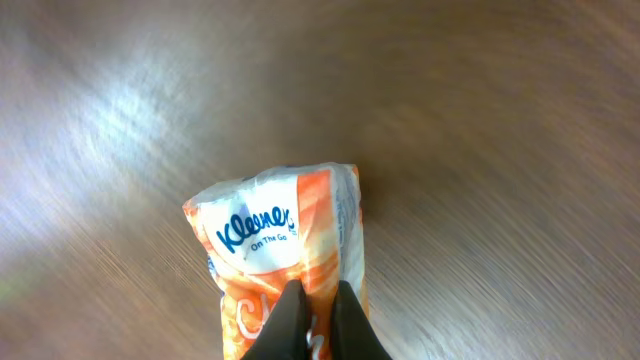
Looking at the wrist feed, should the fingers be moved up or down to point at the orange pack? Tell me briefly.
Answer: I'd say up.
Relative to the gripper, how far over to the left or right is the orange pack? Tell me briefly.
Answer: 1.1 centimetres left or so.
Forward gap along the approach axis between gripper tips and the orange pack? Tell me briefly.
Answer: 0.7 centimetres in the pointing direction.
